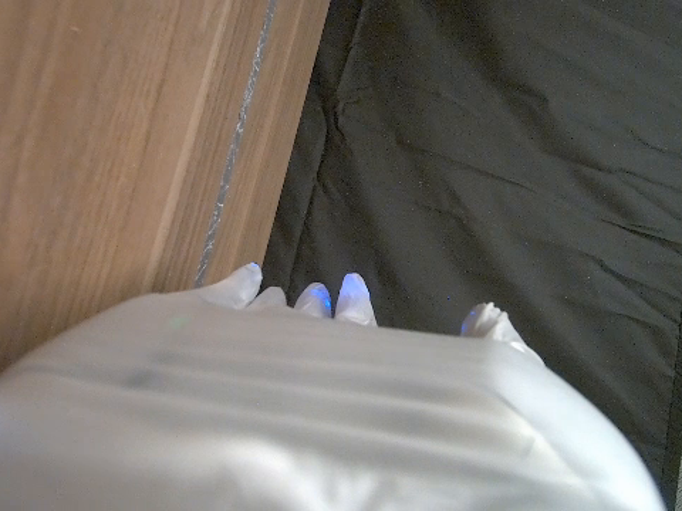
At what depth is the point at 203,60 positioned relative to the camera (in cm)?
20.5

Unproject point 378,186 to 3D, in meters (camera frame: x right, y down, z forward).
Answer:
(0.067, -0.114, 0.577)

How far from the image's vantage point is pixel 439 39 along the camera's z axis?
625mm

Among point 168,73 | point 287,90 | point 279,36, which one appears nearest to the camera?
point 168,73

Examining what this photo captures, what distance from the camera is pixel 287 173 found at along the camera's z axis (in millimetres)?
560

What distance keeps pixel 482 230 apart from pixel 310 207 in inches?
12.43

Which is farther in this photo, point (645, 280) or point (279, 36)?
point (645, 280)

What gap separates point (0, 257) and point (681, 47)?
108.1cm

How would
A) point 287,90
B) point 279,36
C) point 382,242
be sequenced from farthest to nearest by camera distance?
point 382,242
point 287,90
point 279,36

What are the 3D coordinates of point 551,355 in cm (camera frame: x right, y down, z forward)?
(37.8, 16.7, 57.3)

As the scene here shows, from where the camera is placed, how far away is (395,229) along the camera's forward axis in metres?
0.57

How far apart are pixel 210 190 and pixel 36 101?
15.6 centimetres

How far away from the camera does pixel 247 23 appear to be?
26.0cm

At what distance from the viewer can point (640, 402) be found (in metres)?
0.58

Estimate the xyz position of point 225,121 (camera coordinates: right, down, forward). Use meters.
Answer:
(-0.094, -0.100, 0.257)

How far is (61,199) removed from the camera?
0.402 ft

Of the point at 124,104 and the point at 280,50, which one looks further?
the point at 280,50

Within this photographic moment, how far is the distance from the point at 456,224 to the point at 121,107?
0.54 metres

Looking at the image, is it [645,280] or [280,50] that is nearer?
[280,50]

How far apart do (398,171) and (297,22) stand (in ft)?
0.89

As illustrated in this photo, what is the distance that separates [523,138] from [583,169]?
13.0cm

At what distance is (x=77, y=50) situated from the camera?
0.384ft

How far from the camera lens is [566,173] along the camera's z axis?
0.62 meters
